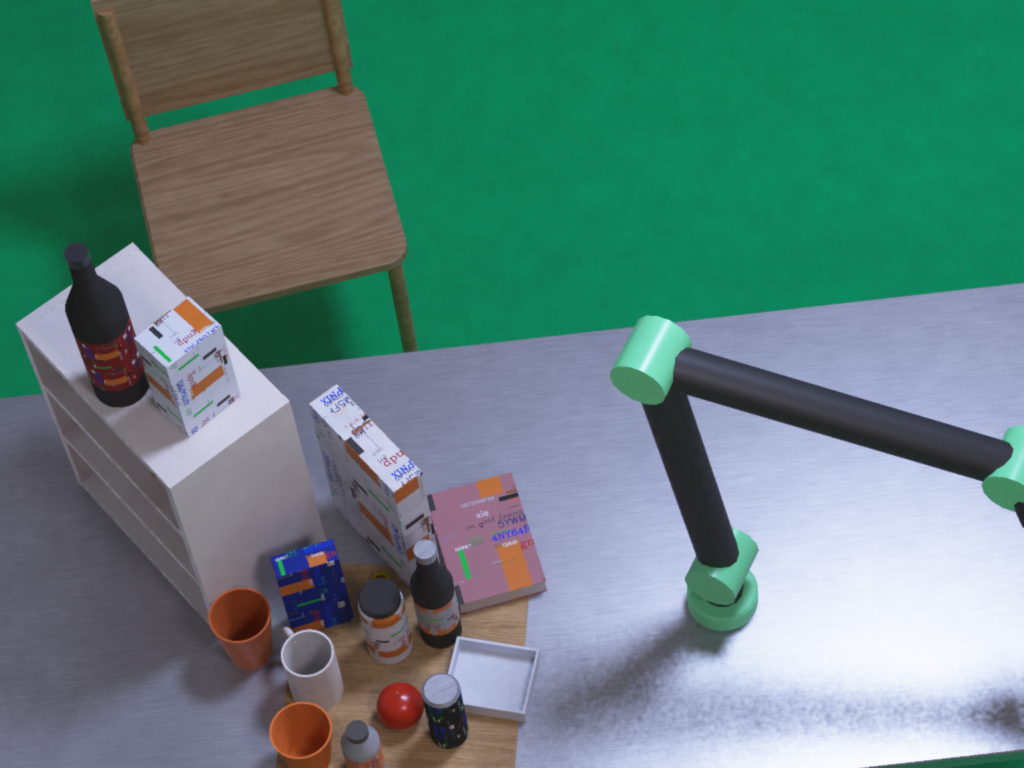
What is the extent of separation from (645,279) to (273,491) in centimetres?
173.0

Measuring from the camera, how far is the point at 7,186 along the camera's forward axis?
5681mm

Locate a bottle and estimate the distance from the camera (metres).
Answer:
[362,746], 3.798 metres

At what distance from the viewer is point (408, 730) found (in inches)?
154.01

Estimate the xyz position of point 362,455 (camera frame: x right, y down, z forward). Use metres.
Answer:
(-0.203, 0.097, 3.831)

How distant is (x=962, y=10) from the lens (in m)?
5.745

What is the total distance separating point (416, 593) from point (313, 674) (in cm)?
17.8

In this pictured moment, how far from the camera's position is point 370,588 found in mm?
3872

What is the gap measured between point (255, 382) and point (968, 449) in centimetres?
94.0

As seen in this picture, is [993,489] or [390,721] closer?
[993,489]

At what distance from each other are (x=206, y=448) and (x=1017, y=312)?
4.206ft

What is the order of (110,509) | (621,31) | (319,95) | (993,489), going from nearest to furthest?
(993,489) < (110,509) < (319,95) < (621,31)

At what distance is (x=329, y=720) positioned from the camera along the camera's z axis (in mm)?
3832

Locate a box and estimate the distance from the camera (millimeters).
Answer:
(372, 481), 3852 millimeters

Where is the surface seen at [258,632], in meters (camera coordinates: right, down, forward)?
(-0.360, 0.353, 4.008)

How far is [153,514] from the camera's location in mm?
3961

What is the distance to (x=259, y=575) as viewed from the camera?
397.0 cm

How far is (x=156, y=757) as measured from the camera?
12.857 feet

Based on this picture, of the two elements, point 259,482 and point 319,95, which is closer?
point 259,482
